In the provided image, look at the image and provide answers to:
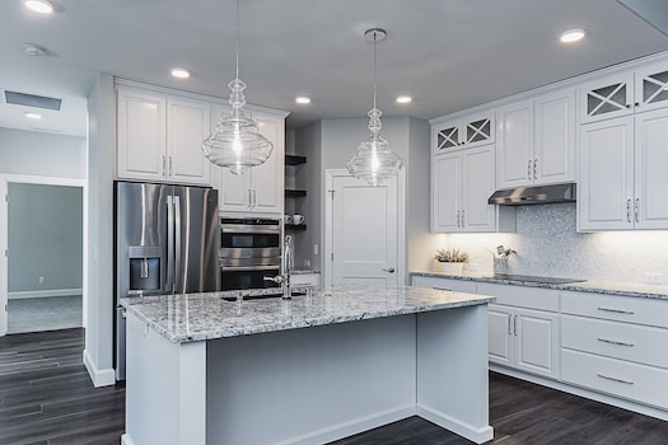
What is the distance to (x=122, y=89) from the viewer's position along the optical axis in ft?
13.2

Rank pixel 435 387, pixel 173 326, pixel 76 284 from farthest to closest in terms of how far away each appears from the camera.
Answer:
1. pixel 76 284
2. pixel 435 387
3. pixel 173 326

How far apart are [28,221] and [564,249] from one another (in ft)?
32.6

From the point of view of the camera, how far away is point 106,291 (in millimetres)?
3888

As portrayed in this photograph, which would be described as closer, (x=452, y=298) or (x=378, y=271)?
(x=452, y=298)

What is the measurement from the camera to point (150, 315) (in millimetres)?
2127

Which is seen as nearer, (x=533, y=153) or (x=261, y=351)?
(x=261, y=351)

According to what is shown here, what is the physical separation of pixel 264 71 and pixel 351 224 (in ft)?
6.80

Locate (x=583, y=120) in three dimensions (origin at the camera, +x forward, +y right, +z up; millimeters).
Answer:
(3877, 2105, 863)

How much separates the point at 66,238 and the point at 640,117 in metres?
10.3

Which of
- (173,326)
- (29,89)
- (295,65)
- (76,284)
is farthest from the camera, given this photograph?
(76,284)

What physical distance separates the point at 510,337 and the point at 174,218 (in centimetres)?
320

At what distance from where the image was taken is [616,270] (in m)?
3.95

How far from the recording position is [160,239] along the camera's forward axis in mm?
4018

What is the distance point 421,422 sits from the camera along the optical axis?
10.0 ft

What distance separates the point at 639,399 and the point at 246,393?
109 inches

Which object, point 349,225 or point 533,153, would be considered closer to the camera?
point 533,153

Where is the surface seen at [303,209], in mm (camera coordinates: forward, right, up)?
(5630, -380, 163)

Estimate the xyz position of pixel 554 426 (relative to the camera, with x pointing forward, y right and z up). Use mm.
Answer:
(3027, 1473, -1369)

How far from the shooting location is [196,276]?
13.7 ft

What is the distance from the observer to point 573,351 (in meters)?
3.61

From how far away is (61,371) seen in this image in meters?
4.21

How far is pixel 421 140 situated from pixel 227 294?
3.26 metres
